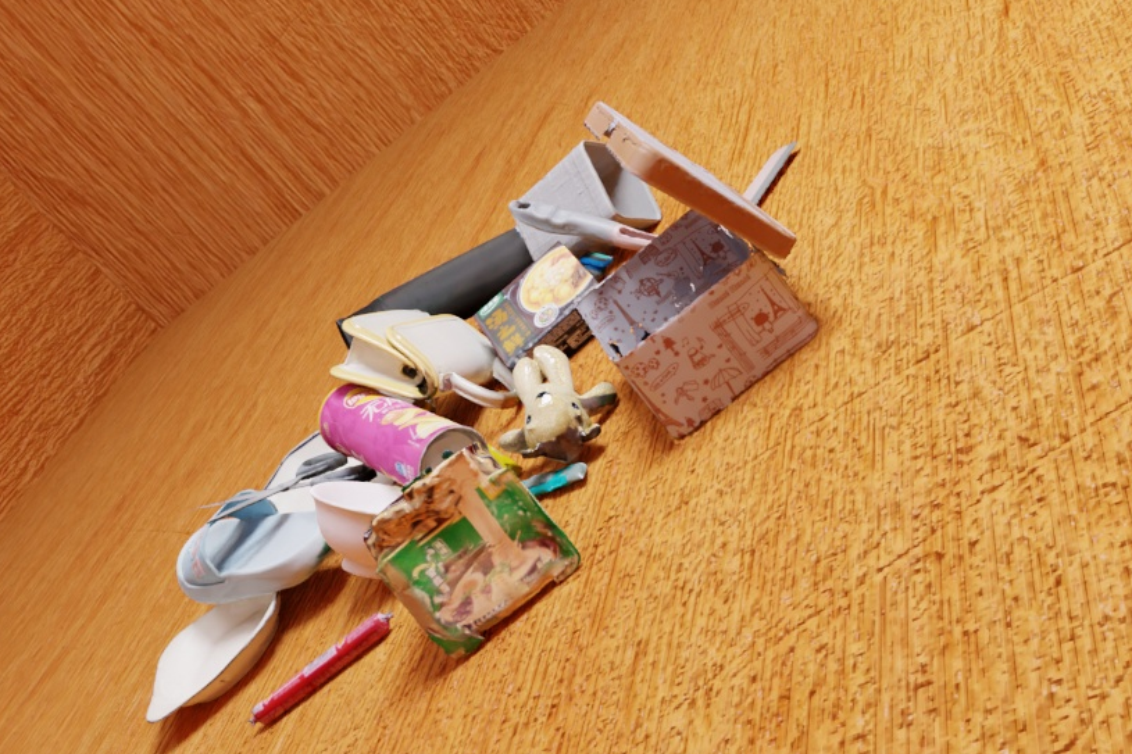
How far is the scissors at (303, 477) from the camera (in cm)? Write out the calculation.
Edge pixels: (208, 521), (376, 475)
Physical span across the line of sight: about 16.4 cm
Apparent span = sqrt((376 - 208)^2 + (521 - 475)^2) = 174 px
Focal length: about 1270 px
Distance = focal length * physical span / apparent span = 1270 * 16.4 / 174 = 119.7 cm
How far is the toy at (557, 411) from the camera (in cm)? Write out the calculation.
Edge pixels: (560, 349), (504, 452)
Physical span across the line of sight: about 9.4 cm
Apparent span = sqrt((560 - 504)^2 + (452 - 349)^2) = 117 px
Distance = focal length * physical span / apparent span = 1270 * 9.4 / 117 = 102.0 cm
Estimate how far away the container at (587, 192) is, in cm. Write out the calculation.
Edge pixels: (524, 243), (645, 183)
Physical span across the line of sight: about 13.7 cm
Apparent span = sqrt((645 - 524)^2 + (243 - 183)^2) = 135 px
Distance = focal length * physical span / apparent span = 1270 * 13.7 / 135 = 128.9 cm
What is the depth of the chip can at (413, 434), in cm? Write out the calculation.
Edge pixels: (332, 391), (486, 452)
Physical span across the line of sight: about 14.7 cm
Apparent span = sqrt((486 - 332)^2 + (452 - 391)^2) = 166 px
Distance = focal length * physical span / apparent span = 1270 * 14.7 / 166 = 112.5 cm
